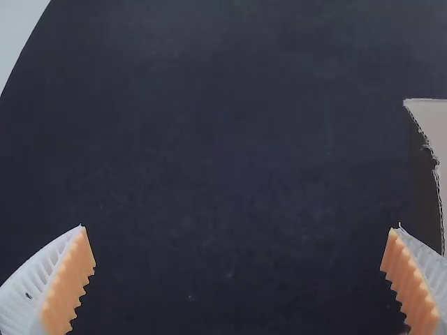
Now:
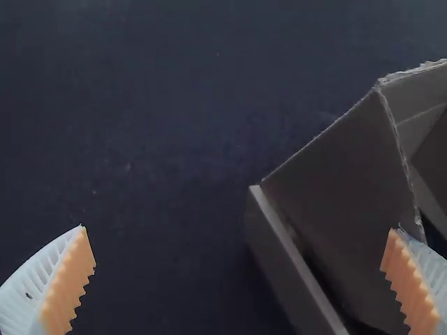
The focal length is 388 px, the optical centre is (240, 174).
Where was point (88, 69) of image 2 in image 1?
[184, 143]
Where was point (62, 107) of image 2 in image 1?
[152, 184]
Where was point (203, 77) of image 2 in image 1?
[313, 180]
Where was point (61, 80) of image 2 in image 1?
[150, 149]
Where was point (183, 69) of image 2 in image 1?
[292, 166]
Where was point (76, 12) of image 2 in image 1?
[166, 63]
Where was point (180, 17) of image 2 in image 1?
[287, 98]
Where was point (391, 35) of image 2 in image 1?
out of view
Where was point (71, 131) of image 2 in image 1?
[164, 217]
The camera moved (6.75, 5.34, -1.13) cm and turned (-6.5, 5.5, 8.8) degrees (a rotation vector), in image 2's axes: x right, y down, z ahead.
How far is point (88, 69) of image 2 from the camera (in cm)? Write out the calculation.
In image 1: (184, 143)
Lens distortion: too large to triangulate
Depth by eye ≈ 37.8 cm
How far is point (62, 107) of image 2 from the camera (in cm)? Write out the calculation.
In image 1: (152, 184)
Lens distortion: too large to triangulate
Depth by eye ≈ 35.0 cm
